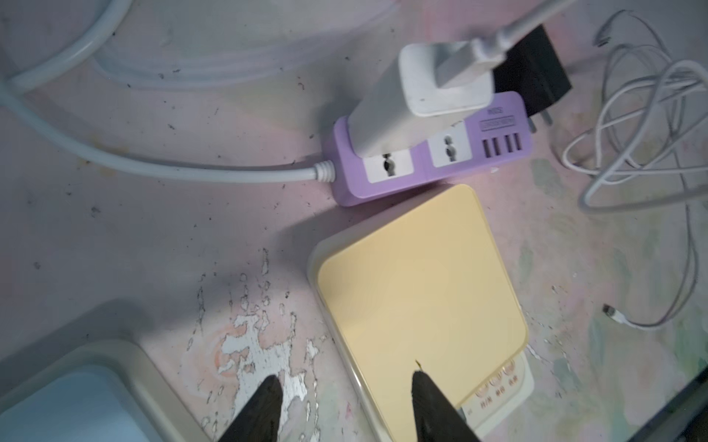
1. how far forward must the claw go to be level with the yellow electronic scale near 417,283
around 2.6 inches
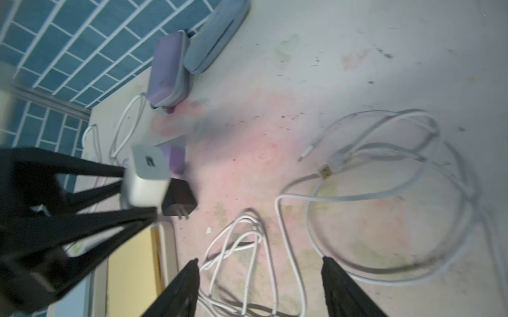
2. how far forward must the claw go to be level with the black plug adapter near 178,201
around 5.9 inches
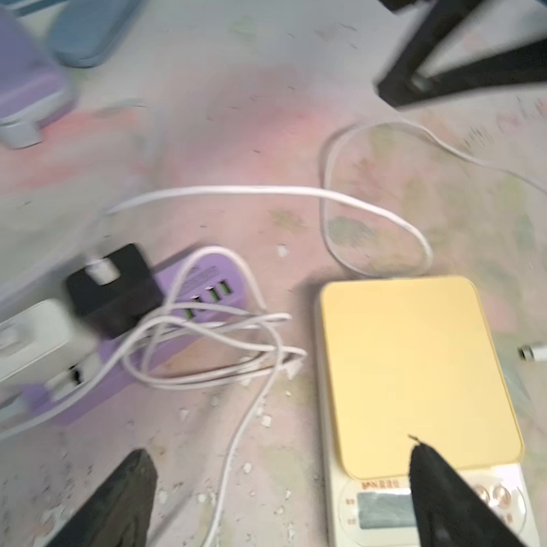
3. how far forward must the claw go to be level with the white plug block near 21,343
around 3.2 inches
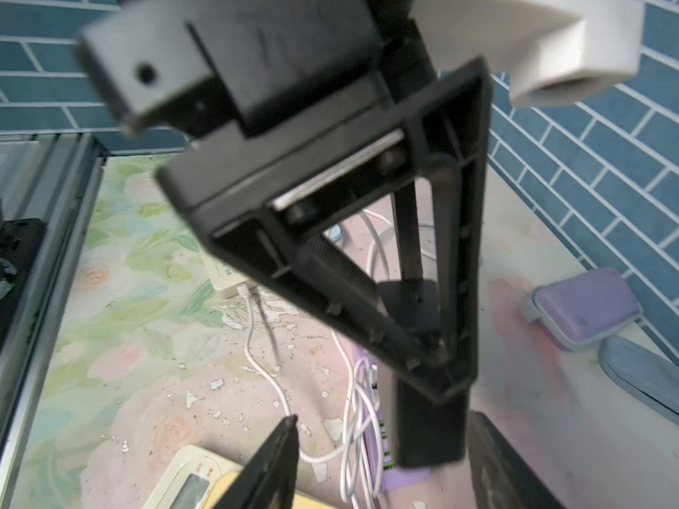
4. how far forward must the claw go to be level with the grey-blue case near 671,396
around 7.0 inches
